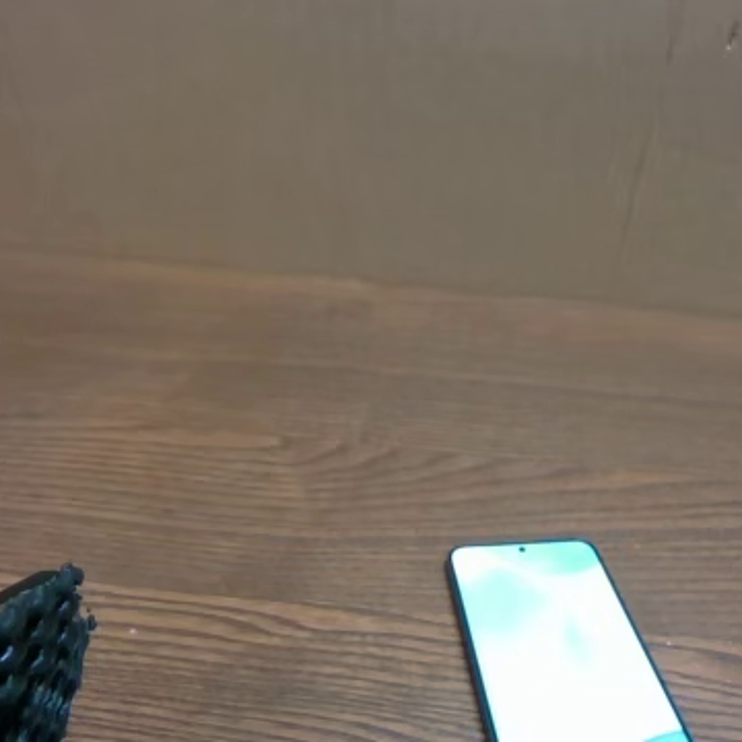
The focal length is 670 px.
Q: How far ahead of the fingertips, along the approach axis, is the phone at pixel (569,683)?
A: 114 millimetres
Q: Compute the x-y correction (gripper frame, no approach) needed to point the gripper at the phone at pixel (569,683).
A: 67 millimetres to the right, then 156 millimetres down
